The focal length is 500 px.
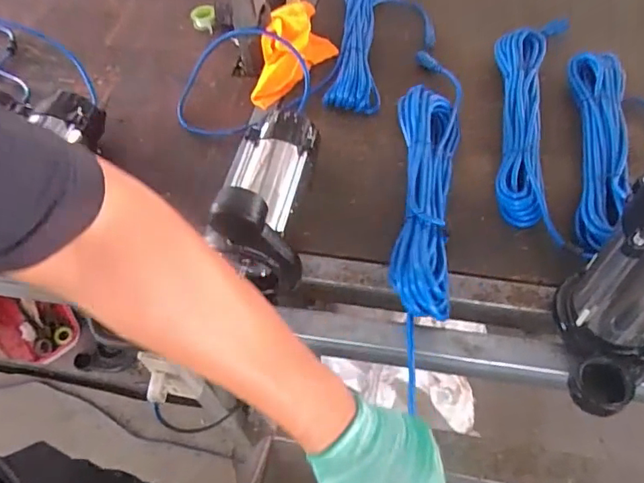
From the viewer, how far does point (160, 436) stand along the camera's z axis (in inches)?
50.62

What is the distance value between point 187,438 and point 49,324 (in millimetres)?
487

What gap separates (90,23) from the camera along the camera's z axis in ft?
3.734

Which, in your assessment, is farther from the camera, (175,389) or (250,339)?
(175,389)

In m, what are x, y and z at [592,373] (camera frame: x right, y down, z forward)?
(0.283, 0.138, 0.516)

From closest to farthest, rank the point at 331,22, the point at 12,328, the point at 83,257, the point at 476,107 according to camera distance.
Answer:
the point at 83,257
the point at 476,107
the point at 331,22
the point at 12,328

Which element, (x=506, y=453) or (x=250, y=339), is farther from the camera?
(x=506, y=453)

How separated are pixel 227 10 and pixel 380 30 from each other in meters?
0.273

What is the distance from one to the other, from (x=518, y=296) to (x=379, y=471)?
299 mm

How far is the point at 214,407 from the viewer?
0.977 meters

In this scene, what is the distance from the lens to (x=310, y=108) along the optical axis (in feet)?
2.591

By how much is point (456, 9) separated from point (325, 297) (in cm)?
86.7

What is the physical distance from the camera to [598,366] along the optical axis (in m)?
0.516

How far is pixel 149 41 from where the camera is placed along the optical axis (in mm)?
990

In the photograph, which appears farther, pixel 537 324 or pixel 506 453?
pixel 537 324

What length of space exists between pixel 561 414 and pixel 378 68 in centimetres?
101.0

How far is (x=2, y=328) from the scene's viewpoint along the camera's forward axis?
142.7cm

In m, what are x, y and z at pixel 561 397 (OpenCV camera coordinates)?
(0.623, 0.405, 1.284)

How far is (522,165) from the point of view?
2.113ft

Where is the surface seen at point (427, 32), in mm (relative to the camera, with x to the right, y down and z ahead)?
(177, -350, 844)

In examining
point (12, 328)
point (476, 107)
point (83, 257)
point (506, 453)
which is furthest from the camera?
point (12, 328)

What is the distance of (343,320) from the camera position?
22.88 inches

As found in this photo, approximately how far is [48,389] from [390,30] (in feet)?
3.963
